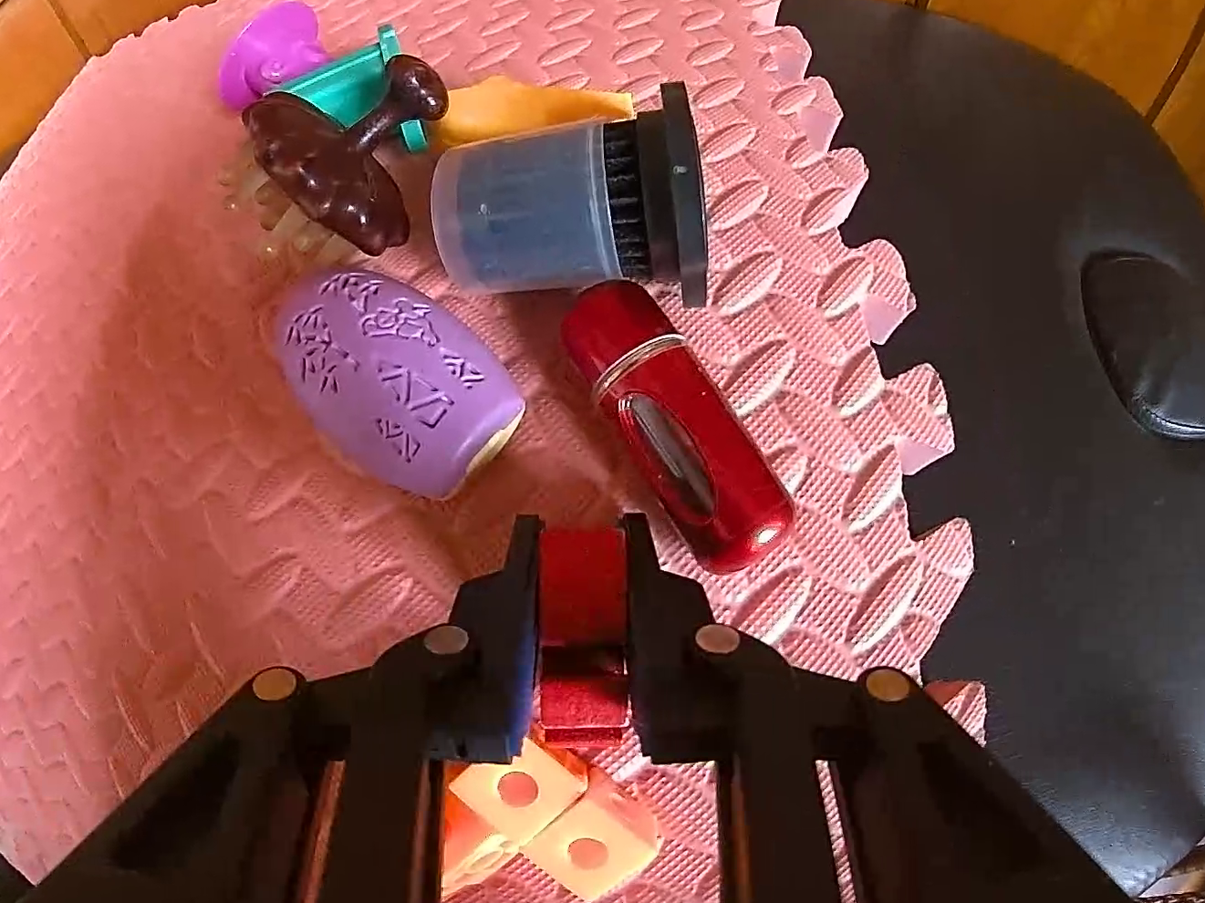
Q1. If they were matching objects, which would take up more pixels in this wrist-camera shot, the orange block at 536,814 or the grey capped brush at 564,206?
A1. the orange block

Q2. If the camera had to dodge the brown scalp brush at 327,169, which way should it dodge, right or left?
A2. right

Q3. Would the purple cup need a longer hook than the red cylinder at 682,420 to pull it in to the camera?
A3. yes

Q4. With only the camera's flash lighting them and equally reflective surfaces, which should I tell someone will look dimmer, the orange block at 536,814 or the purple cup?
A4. the purple cup

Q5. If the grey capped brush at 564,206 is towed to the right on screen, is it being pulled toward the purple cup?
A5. no

